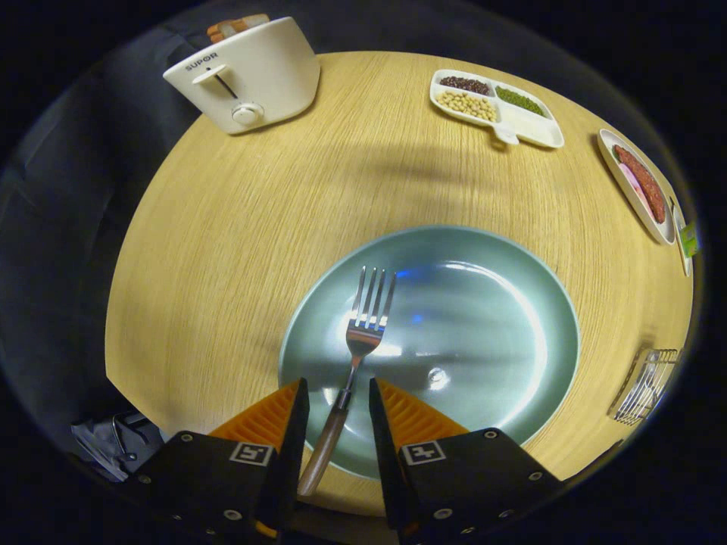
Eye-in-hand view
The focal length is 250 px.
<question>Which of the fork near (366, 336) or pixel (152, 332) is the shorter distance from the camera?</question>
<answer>Pretty sure it's the fork near (366, 336).</answer>
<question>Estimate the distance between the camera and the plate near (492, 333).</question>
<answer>About 152 mm.</answer>
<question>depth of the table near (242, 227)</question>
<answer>That's 209 mm.</answer>
